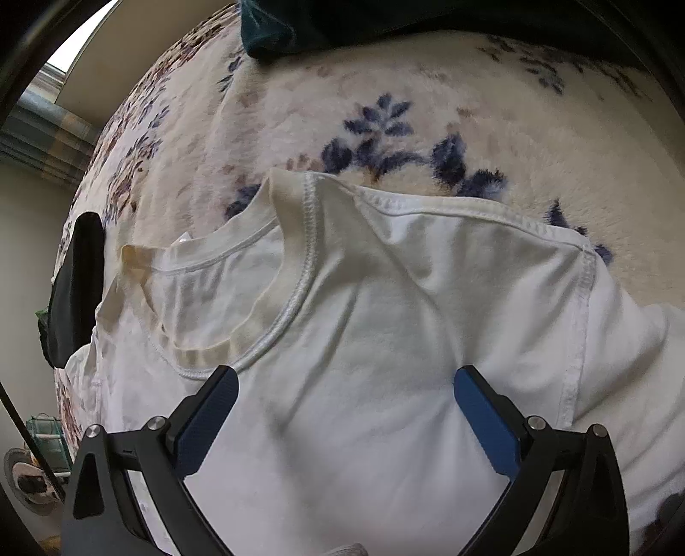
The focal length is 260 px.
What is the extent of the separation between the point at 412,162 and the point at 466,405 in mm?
125

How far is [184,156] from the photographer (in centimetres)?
20.0

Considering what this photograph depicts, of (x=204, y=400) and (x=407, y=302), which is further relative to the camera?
(x=407, y=302)

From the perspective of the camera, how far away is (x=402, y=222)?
0.380 ft

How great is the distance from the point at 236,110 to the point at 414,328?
0.26m

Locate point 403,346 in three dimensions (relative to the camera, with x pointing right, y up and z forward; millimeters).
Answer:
(27, -27, 115)

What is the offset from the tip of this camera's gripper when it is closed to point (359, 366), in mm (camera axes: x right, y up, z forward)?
(7, -3, -10)

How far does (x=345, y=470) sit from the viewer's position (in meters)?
0.12

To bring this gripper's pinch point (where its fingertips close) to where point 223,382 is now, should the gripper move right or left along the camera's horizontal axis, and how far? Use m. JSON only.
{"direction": "left", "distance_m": 0.052}

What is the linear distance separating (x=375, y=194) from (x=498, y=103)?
0.11 meters

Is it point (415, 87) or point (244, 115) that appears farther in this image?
point (244, 115)

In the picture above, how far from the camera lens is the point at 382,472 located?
11.0 cm

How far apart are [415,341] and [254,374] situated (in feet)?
0.29

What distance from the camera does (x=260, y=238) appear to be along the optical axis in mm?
143

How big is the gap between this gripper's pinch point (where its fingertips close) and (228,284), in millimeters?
83

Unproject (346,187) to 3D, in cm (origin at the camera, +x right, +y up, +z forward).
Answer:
(0.0, 5.3, 12.6)

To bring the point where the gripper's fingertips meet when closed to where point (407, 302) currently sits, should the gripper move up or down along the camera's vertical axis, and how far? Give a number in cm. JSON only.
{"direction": "up", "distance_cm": 2.9}

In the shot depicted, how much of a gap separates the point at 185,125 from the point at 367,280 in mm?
299

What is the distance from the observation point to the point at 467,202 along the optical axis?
103 mm

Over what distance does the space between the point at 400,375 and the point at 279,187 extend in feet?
0.38

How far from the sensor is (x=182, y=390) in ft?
0.48

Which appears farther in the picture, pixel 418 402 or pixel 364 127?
pixel 364 127

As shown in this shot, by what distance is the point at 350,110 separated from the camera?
148mm

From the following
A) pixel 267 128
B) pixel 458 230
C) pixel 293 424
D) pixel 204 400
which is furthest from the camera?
pixel 267 128

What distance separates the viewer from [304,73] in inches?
6.80

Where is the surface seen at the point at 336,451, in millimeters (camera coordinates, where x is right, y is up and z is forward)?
(-5, -88, 119)

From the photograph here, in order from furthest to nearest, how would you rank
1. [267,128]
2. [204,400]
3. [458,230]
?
[267,128] > [458,230] > [204,400]
